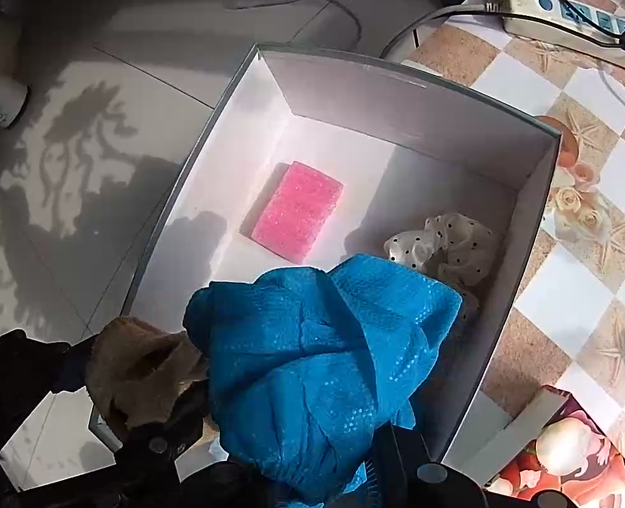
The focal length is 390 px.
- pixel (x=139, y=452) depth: 11.5 cm.
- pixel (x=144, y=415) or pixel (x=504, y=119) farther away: Pixel (x=504, y=119).
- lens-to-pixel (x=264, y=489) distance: 7.1 cm.
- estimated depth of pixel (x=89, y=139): 117.6 cm.
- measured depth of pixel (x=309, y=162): 31.6 cm.
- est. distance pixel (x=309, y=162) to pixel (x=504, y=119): 16.2 cm.
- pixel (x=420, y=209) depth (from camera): 28.6 cm.
